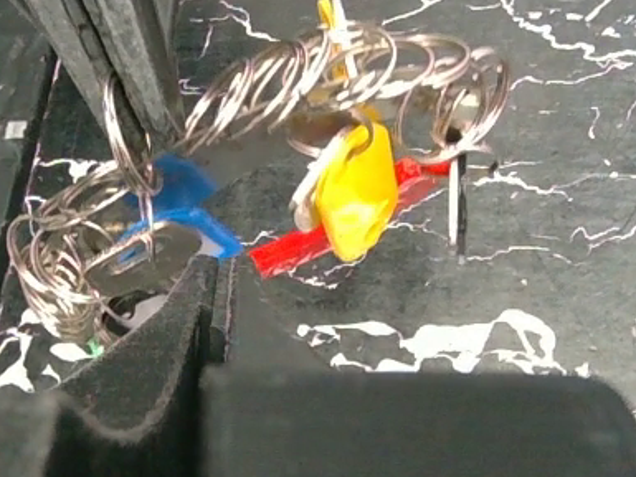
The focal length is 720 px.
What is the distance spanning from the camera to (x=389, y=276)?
0.271m

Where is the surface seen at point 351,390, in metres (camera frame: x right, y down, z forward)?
(0.001, 0.007, 0.034)

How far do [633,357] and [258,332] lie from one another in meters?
0.193

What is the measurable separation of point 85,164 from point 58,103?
3.6 cm

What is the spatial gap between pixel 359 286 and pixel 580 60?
12.5 centimetres

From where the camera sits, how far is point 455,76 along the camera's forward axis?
14.8 cm

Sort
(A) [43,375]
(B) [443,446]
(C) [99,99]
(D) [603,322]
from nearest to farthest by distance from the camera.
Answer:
(B) [443,446], (C) [99,99], (D) [603,322], (A) [43,375]

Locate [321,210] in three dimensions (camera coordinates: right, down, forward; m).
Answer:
(0.000, -0.006, 0.158)

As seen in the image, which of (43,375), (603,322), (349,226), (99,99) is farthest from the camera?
(43,375)

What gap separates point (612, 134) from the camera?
27.5 centimetres

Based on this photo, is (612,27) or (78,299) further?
(612,27)

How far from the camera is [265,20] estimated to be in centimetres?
31.3

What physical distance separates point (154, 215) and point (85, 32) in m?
0.040

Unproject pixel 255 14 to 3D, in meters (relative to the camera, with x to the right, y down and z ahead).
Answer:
(-0.028, -0.101, 0.315)

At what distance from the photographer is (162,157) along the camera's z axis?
0.139 meters

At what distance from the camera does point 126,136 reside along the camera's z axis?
5.19 inches

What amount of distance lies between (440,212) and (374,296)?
0.134ft

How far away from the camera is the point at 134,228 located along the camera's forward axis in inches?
5.86

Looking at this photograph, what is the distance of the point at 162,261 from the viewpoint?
0.150m

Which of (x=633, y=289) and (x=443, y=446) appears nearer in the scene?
(x=443, y=446)

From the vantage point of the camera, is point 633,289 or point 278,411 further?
point 633,289

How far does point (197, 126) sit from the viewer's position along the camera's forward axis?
142 mm

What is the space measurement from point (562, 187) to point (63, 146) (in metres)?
0.207
